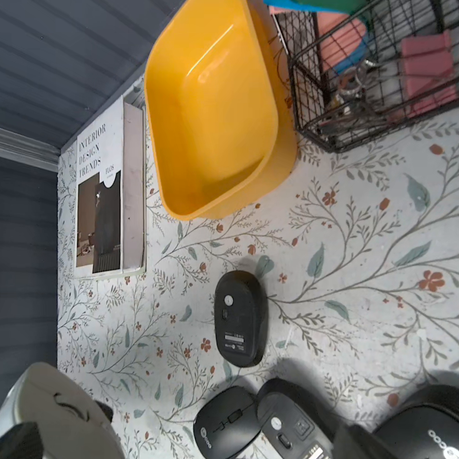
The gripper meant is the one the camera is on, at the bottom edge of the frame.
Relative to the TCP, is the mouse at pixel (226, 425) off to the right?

Yes

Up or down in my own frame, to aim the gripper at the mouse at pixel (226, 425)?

Down

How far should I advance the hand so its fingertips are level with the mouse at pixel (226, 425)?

About 170 mm

